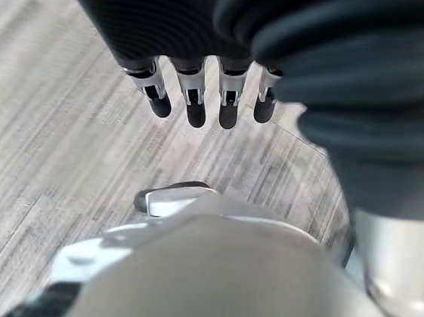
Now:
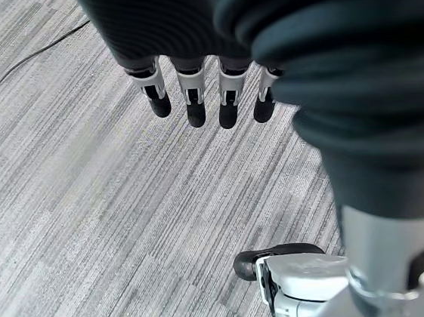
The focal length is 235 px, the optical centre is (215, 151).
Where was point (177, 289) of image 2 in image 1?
[76, 224]
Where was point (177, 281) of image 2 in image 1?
[76, 218]
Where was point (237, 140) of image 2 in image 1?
hidden
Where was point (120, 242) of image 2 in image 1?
[10, 183]
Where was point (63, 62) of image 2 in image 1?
out of view
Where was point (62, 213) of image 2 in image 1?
out of view
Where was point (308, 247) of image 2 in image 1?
[200, 185]
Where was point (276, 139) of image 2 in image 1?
hidden
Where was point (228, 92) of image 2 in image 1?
on the gripper
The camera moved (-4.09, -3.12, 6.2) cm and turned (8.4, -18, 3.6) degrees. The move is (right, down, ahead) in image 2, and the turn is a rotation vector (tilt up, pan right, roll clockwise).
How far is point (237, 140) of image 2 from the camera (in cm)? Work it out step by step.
Same point in image 1: hidden, so can't triangulate
Estimated depth ≈ 53.8 cm
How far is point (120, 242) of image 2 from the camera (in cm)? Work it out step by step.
Same point in image 1: (10, 183)
Lens distortion: small
Without the rotation = (10, 183) rotated by (-8.4, 18, -3.6) degrees = (114, 219)
Shift in y = 219 − 242 = -23 px
Pixels from centre = 219 − 151 = 68 px
Depth = (focal length × move down − pixels from centre × move ahead) / shift = (235 × (-3.12) − 68 × 6.2) / (-23) = (-733.2 − 421.6) / (-23) = -1154.8 / (-23) = 50.2 cm
